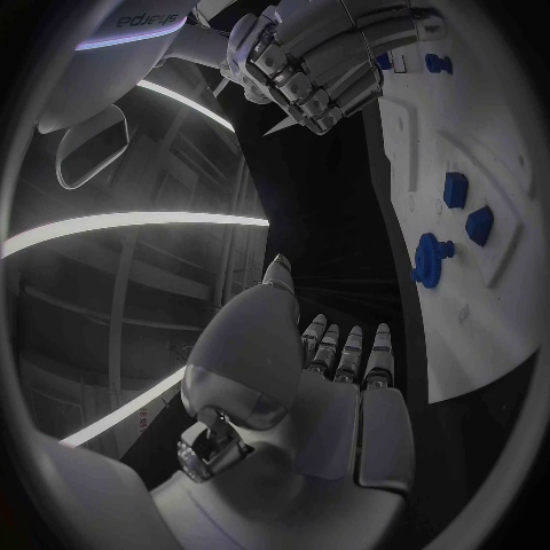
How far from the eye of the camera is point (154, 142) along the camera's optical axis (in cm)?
163.8

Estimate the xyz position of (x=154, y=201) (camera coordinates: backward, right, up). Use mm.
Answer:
(-1695, -1728, 848)

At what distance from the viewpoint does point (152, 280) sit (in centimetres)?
151.0

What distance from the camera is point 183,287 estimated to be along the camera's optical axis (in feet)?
6.06

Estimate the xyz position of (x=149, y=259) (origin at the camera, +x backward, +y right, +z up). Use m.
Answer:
(-1.632, -1.662, 0.176)

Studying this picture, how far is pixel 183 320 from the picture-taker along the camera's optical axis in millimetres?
2158

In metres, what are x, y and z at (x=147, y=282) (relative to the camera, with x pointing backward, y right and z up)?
(-1.451, -1.514, -0.056)

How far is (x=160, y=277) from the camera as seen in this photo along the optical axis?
1.59 metres

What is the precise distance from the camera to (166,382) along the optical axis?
1234mm

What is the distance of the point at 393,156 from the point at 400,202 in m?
0.07

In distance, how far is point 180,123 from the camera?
1.75 meters

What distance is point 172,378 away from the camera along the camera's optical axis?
1.29 metres

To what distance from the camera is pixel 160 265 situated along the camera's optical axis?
5.802ft
